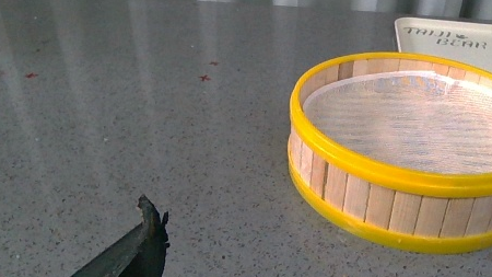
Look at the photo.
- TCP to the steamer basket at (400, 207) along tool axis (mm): 154
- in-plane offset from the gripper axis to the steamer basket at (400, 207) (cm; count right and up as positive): [+5.6, -11.6]
